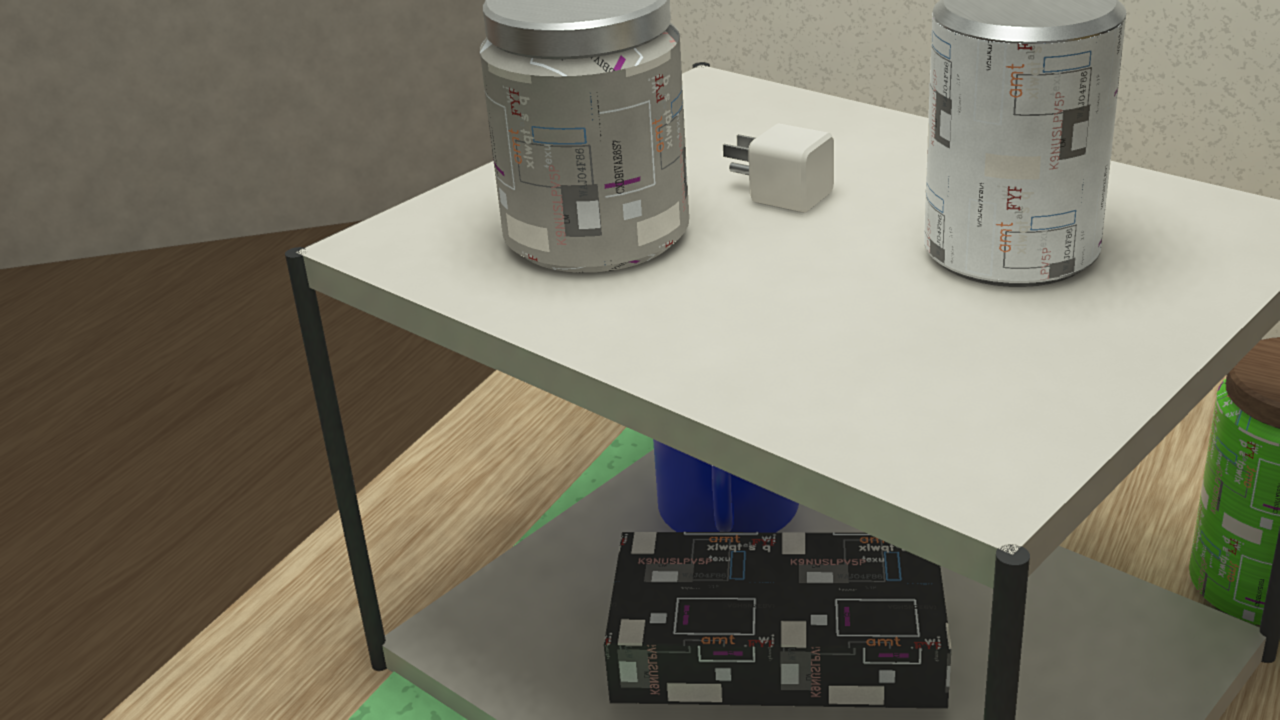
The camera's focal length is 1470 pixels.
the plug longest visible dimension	2 in
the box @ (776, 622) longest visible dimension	7 in
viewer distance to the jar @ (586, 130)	24 in
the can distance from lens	22 in
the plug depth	26 in
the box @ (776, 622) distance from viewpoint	29 in
